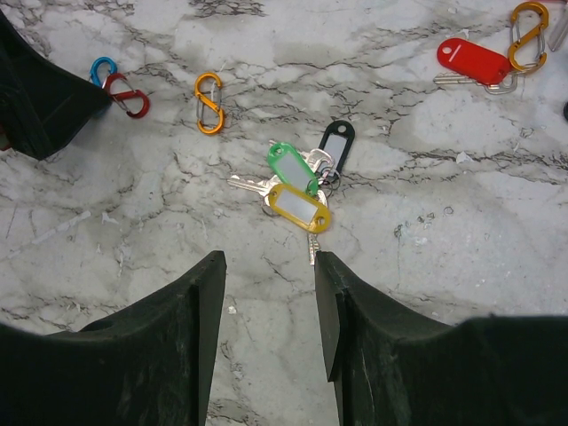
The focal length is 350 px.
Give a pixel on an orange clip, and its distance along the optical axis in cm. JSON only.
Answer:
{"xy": [528, 22], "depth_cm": 23.6}

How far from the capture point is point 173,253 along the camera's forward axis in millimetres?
272

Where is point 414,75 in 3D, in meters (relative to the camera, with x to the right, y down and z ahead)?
(0.092, -0.099, 0.248)

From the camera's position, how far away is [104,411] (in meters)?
0.05

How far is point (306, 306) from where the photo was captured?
0.25 metres

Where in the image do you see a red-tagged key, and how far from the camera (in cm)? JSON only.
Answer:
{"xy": [470, 60], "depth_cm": 23.8}

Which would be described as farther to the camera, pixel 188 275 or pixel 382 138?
pixel 382 138

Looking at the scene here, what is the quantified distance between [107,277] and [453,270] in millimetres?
260

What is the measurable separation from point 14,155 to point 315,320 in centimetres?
30.7

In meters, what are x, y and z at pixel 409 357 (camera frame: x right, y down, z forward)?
(0.017, 0.019, 0.046)

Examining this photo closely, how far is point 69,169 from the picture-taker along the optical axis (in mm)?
302

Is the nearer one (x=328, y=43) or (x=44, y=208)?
(x=328, y=43)

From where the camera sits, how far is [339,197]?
0.25 meters

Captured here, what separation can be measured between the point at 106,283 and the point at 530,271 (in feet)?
1.01

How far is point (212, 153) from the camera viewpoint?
0.27 m

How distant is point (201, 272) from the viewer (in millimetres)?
115

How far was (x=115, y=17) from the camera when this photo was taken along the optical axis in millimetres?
310

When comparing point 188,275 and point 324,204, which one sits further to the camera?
point 324,204

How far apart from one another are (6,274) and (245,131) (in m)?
0.25
